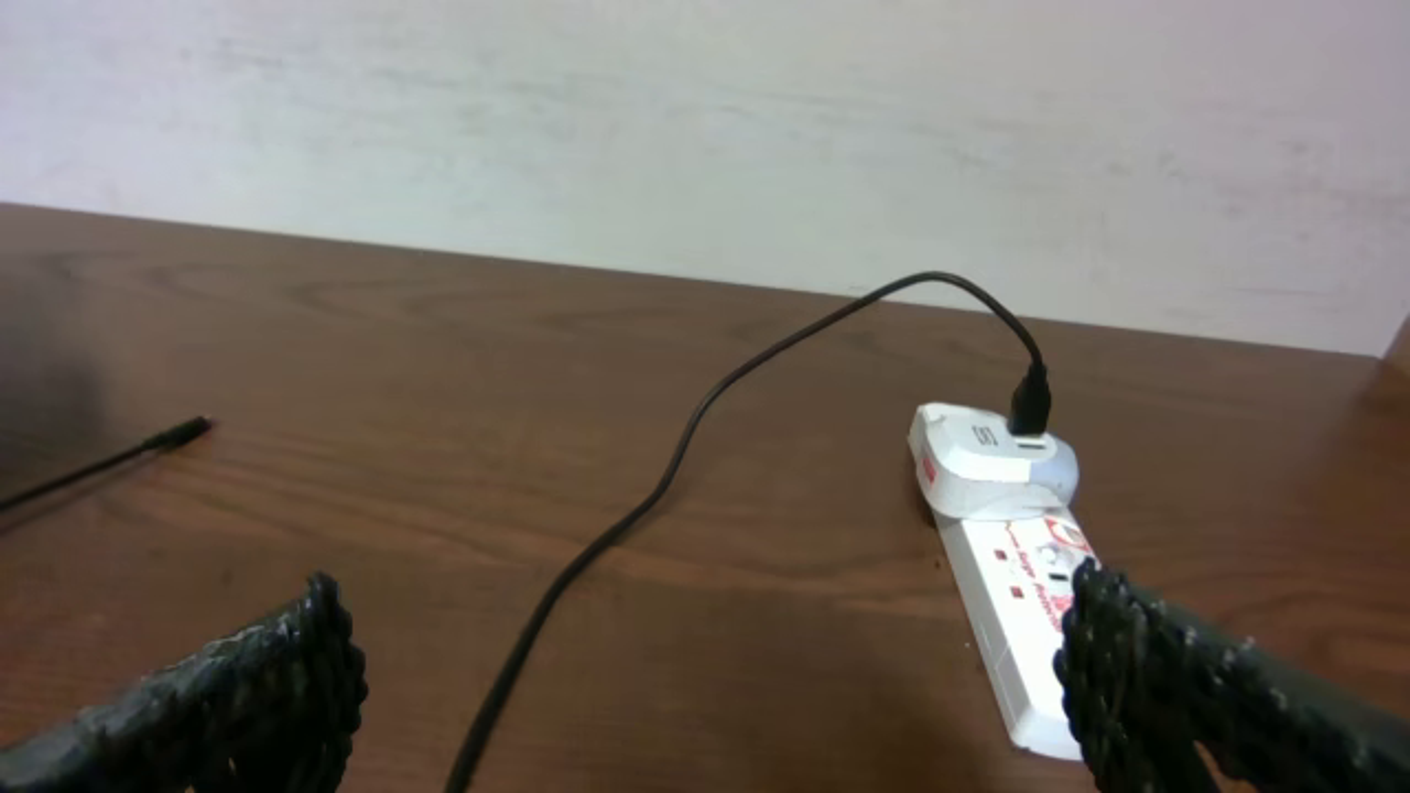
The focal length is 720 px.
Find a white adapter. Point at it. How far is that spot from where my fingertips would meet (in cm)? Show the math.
Where the fingertips would meet: pixel (696, 655), depth ≈ 9.5 cm
White adapter: pixel (996, 476), depth ≈ 32.2 cm
Forward = object depth − fingertip depth = 32.2 − 9.5 = 22.7 cm
Right of the fingertips ≈ 13.5 cm
Down from the fingertips ≈ 0.3 cm
Total distance = √(forward² + right² + down²) = √(22.7² + 13.5² + 0.3²) = 26.4 cm
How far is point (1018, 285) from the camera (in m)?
0.605
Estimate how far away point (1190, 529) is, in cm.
38.9
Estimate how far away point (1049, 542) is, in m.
0.326
